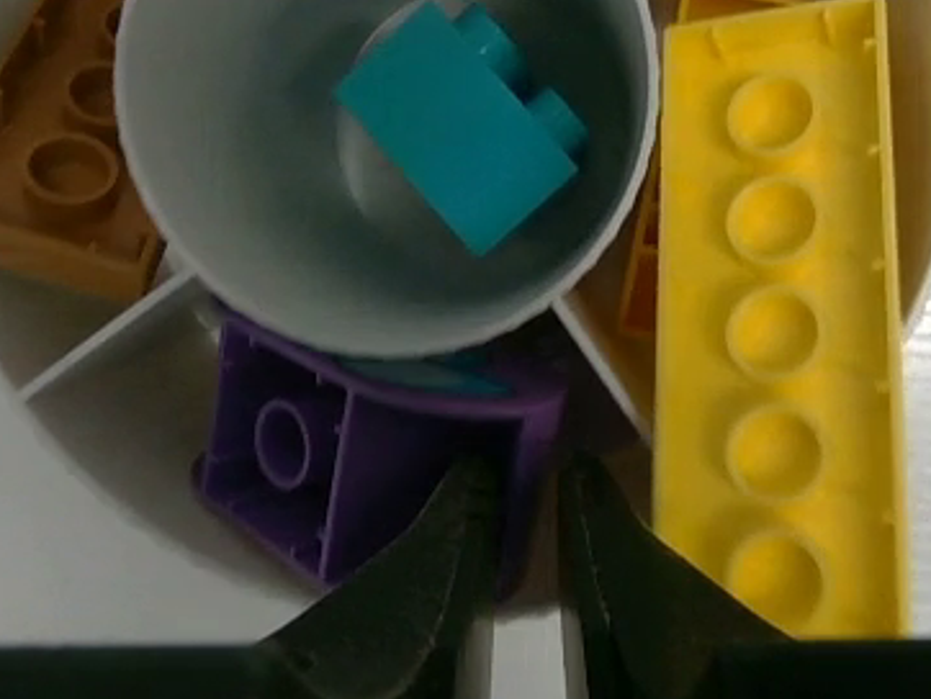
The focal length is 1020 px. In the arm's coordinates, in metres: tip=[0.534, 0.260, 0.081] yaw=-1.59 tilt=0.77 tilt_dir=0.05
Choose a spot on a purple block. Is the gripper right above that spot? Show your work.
Purple block: at (325, 458)
Going straight down, the gripper lands at: (516, 468)
Error right in the image ≈ -0.026 m
Error up in the image ≈ 0.003 m
Image right, in the arm's axes = (cos(yaw), sin(yaw)) = (cos(-1.59), sin(-1.59)) = (-0.019, -1.000)
Image up, in the arm's axes = (-sin(yaw), cos(yaw)) = (1.000, -0.019)
Move = error right · image right + error up · image up = -0.026 · (-0.019, -1.000) + 0.003 · (1.000, -0.019) = (0.003, 0.026) m
Goal = tip + move = (0.534, 0.260) + (0.003, 0.026) = (0.537, 0.286) m
Length of the move = √(0.003² + 0.026²) = 0.026 m
Lined up (within 0.02 m)? 0.026 ≥ 0.02, so no
